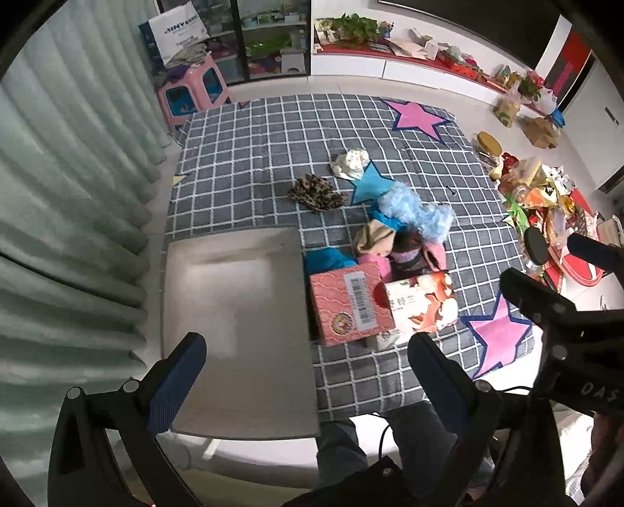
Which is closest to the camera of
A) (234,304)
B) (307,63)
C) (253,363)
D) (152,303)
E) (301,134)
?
(253,363)

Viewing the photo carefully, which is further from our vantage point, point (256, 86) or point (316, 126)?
point (256, 86)

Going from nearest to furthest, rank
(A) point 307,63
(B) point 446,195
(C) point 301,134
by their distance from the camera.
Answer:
(B) point 446,195, (C) point 301,134, (A) point 307,63

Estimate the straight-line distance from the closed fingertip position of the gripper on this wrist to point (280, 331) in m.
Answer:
0.22

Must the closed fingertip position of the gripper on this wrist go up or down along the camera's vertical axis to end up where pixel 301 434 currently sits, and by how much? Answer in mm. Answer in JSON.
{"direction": "down", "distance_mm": 169}

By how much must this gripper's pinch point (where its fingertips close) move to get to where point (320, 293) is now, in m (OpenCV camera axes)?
(0.015, -0.006, 0.113)

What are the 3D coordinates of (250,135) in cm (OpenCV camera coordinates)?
(-14.6, -34.3, 55.3)

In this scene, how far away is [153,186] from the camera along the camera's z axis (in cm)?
106.0

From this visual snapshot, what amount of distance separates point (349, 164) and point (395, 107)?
13.72 inches

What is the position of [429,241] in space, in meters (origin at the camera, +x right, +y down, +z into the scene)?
(0.199, -0.040, 0.349)

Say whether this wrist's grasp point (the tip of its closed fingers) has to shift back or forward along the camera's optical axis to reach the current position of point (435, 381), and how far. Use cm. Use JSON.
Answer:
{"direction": "back", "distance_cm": 5.2}

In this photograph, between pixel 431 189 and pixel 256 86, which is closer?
pixel 431 189

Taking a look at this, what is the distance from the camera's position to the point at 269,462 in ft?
2.47

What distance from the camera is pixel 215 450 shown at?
2.496 feet

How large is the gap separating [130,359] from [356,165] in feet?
3.59

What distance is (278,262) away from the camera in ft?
1.22

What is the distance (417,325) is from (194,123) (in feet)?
2.53

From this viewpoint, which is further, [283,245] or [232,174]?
[232,174]

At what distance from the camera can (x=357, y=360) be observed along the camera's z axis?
1.217 ft

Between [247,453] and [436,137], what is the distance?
134.8cm

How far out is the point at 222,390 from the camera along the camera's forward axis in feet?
0.99

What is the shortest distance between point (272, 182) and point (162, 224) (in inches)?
37.47

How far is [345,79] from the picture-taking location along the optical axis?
1.45 m

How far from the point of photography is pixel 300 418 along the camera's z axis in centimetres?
25.7

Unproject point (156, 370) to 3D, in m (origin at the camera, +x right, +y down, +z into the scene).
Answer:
(-0.057, 0.040, 0.073)

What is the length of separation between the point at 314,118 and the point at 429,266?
0.49 m

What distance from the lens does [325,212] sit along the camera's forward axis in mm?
477
